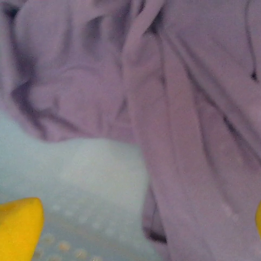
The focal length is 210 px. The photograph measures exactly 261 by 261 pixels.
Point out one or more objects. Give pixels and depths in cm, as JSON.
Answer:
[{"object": "lavender folds", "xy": [202, 109], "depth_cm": 12.2}]

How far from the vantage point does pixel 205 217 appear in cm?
13.4

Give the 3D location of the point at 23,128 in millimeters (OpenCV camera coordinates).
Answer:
(-86, -2, 179)

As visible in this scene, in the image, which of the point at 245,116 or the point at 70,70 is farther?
the point at 70,70

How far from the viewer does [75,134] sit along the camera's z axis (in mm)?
173

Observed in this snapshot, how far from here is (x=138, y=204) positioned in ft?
0.61

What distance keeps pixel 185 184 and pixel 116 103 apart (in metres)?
0.07

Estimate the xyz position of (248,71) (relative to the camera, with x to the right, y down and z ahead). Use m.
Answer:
(0.066, -0.033, 0.113)

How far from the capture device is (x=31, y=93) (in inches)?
6.63

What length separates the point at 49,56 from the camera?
0.16 metres

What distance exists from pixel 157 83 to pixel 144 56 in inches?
0.65

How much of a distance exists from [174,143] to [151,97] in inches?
1.22

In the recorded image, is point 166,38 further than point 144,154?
No

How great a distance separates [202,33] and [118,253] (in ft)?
0.63

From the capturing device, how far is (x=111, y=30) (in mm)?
122

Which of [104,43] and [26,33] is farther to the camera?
[26,33]

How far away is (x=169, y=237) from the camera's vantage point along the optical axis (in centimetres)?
17.4

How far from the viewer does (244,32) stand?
0.363ft
